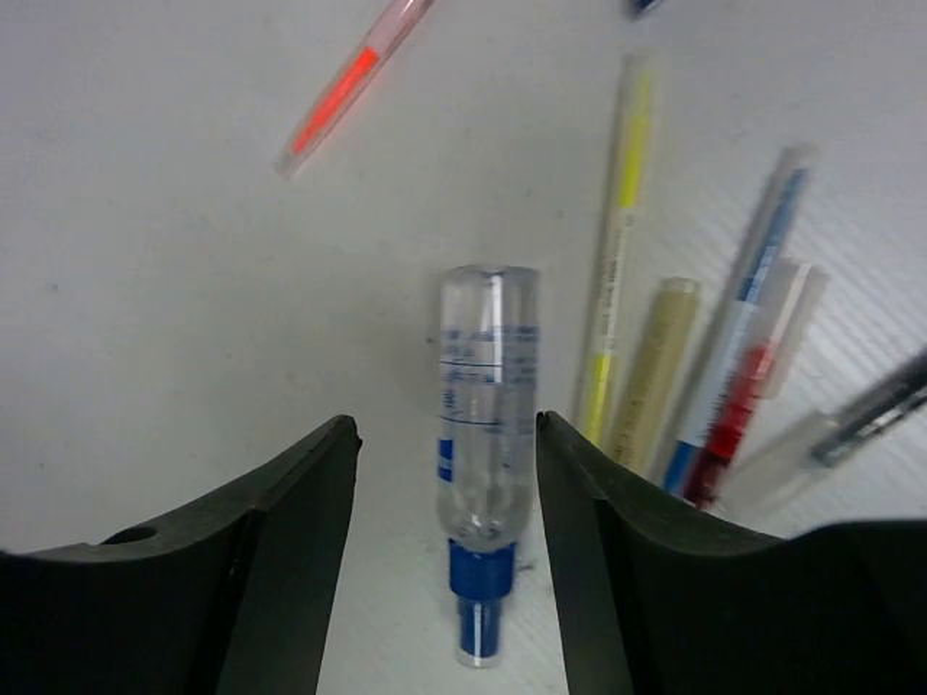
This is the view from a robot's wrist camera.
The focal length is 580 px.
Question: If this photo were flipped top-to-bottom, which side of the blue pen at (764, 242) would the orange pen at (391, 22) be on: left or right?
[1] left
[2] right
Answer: 1

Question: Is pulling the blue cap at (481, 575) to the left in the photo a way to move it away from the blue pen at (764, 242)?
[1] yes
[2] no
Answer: 1

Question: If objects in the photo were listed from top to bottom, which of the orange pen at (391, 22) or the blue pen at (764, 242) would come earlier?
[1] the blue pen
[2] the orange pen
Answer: 2

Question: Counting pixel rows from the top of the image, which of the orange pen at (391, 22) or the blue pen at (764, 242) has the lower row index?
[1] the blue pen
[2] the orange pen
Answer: 2

